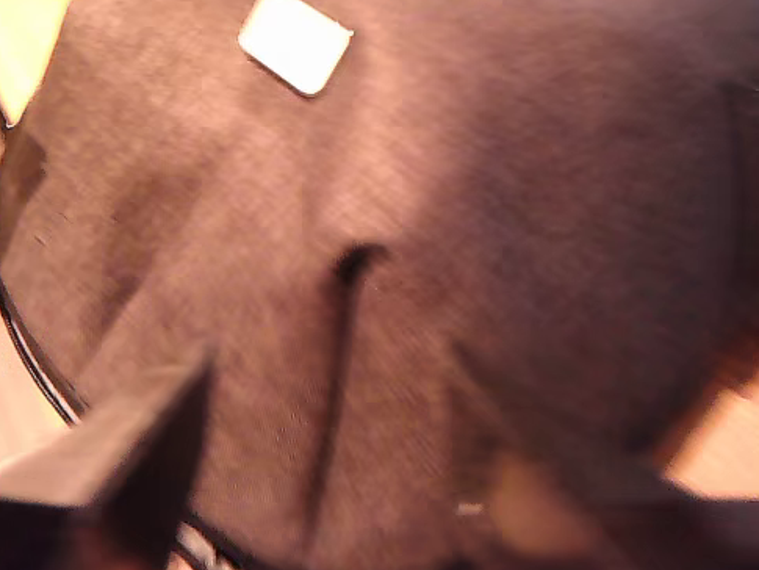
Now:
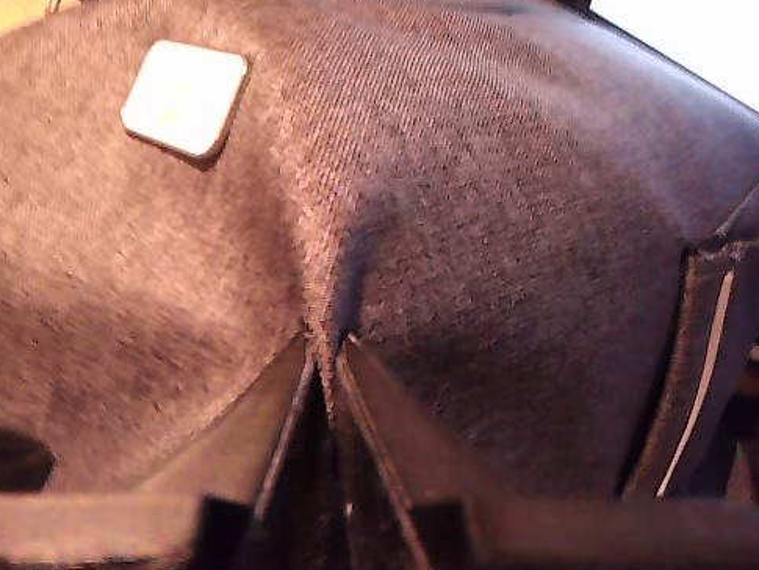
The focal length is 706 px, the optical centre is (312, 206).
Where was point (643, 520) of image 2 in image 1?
on the gripper
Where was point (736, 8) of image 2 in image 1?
out of view
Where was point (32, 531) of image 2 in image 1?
on the gripper
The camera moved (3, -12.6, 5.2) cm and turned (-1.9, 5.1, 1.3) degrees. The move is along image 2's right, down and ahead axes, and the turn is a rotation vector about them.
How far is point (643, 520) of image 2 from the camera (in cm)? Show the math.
Match in image 1: it moves with the camera, so can't triangulate
Depth by eye ≈ 5.5 cm
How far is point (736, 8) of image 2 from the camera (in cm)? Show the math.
Match in image 1: out of view, so can't triangulate
Depth by eye ≈ 42.7 cm
